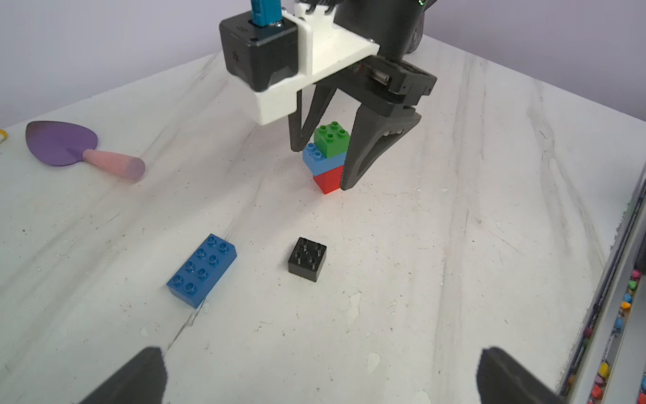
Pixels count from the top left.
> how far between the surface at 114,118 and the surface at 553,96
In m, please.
Close to 0.778 m.
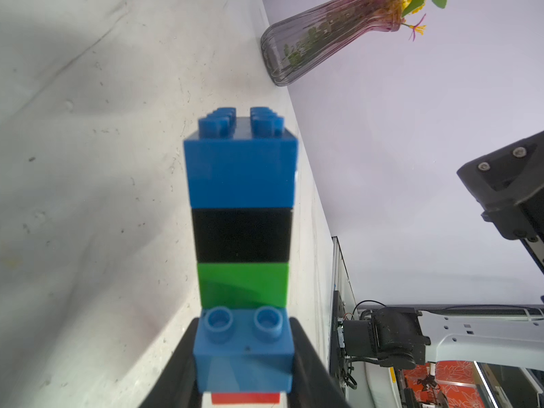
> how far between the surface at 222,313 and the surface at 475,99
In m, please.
Close to 0.734 m.
